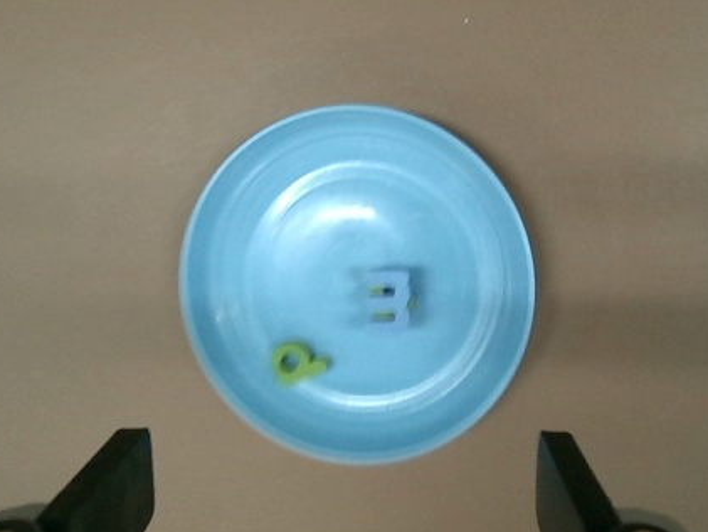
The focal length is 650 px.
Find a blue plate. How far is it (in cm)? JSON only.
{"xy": [355, 281], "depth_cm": 38.3}
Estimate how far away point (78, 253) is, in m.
0.41
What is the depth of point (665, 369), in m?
0.36
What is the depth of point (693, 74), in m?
0.35
